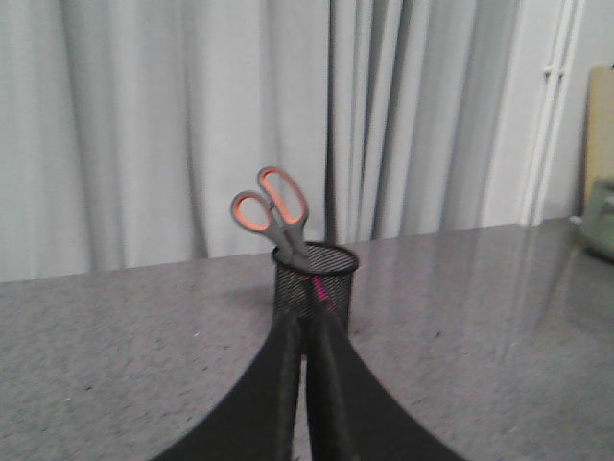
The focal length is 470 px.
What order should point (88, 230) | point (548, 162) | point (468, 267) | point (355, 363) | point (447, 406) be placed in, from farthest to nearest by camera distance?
point (548, 162), point (468, 267), point (88, 230), point (447, 406), point (355, 363)

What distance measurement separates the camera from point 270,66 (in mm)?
663

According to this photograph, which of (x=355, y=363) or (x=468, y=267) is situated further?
(x=468, y=267)

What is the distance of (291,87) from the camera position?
73.4 cm

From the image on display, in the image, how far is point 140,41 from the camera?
0.558m

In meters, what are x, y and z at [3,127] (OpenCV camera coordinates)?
(-0.329, -0.091, 0.517)

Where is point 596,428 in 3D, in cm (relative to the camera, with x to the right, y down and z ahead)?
(24.7, 18.6, 40.7)

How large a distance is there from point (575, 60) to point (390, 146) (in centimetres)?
51.2

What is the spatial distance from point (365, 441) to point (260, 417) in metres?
0.016

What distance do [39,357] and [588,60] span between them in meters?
1.182

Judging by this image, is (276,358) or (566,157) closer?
(276,358)

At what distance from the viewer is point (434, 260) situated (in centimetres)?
77.6

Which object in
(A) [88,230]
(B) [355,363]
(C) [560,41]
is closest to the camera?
(B) [355,363]

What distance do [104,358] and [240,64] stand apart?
0.397 m

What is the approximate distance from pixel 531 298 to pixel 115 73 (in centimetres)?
61.9

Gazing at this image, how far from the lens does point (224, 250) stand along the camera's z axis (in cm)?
71.0

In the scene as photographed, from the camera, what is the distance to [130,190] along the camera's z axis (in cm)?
60.4

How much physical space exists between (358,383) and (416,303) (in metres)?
0.560

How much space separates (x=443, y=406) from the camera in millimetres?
417

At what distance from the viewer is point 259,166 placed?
2.251 feet

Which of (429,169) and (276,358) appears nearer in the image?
(276,358)

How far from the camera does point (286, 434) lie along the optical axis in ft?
0.218

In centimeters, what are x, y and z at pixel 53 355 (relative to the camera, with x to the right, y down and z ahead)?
(-23.1, 13.1, 43.4)
